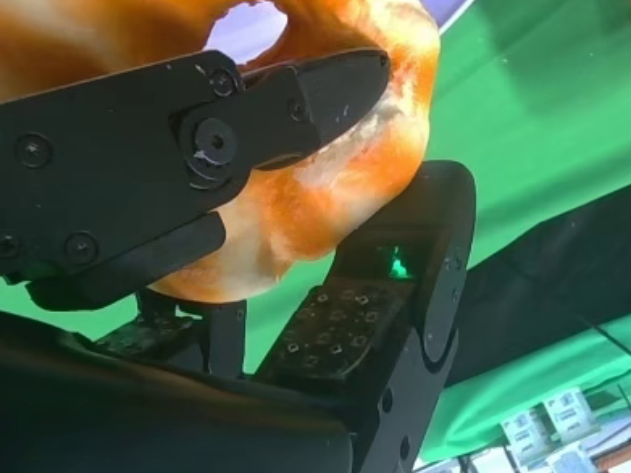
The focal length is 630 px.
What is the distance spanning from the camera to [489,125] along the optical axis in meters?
0.312

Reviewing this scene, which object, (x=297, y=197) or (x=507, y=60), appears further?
(x=507, y=60)

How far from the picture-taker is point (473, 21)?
0.807 feet

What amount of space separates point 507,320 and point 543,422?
140 millimetres

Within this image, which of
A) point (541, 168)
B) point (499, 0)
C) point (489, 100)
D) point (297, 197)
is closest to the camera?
point (297, 197)

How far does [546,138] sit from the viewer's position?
1.127 feet

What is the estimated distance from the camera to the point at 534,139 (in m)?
0.341

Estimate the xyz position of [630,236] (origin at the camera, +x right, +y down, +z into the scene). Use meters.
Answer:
(0.346, 0.000, 0.667)

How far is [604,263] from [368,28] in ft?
2.157

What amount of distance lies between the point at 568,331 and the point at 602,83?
18.14 inches

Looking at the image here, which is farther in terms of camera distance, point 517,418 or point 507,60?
point 517,418

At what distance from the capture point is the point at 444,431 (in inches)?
29.31

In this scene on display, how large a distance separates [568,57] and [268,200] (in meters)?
0.227

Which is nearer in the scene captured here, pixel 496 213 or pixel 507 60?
pixel 507 60

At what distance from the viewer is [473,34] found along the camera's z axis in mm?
252

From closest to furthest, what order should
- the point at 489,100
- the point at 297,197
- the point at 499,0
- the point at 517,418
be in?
1. the point at 297,197
2. the point at 499,0
3. the point at 489,100
4. the point at 517,418

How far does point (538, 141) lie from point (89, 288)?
312mm

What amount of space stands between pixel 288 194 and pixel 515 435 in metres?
0.742

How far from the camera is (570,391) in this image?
2.421 ft

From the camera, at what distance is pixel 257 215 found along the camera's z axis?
0.373 ft

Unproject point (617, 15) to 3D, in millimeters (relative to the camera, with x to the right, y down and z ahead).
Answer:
(135, -99, 274)

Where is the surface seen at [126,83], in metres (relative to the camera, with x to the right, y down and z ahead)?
(-0.023, -0.019, 0.078)

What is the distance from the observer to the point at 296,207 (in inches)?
4.63
